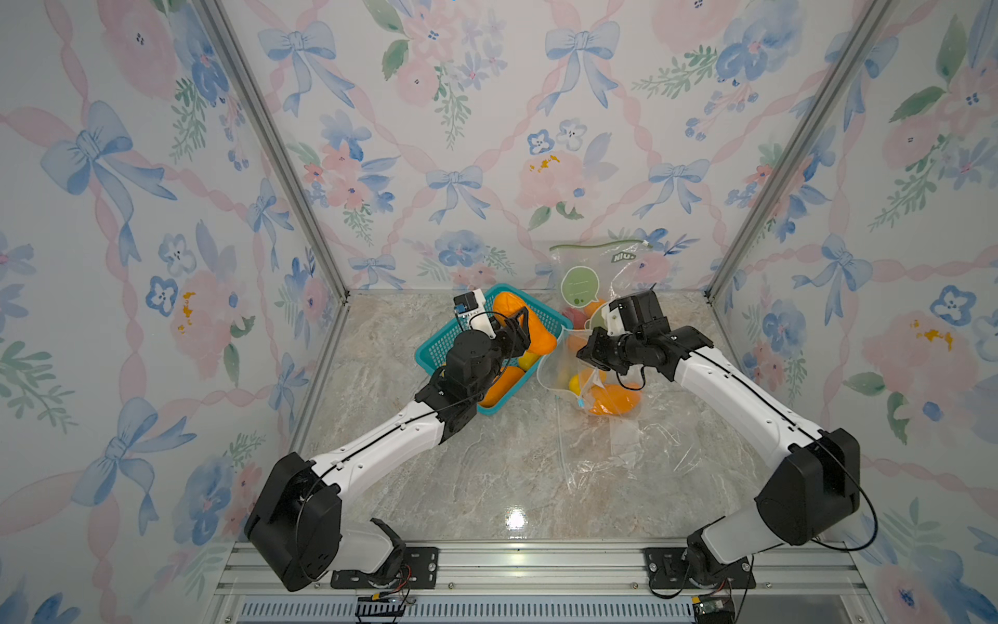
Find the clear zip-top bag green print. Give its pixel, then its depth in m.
(586, 274), 0.975 m
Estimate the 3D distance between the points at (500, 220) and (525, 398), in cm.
48.9
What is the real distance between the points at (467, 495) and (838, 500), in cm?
63.5
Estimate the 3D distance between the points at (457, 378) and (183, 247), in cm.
50.5
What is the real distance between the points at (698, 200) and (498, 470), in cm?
85.6
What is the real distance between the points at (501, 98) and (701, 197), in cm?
57.4
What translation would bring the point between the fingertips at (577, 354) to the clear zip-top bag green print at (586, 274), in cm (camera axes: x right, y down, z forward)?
4.9, -19.5, 13.5
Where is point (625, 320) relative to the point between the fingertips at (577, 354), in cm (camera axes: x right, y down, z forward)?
5.4, -6.9, -16.3
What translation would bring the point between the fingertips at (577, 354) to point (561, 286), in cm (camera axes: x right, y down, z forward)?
-1.5, -16.4, 13.0
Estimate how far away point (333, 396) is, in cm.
101.0
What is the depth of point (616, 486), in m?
0.86
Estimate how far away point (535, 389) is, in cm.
101.8
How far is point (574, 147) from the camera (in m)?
0.92
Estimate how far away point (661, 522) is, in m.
0.81
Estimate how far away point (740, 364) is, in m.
1.12
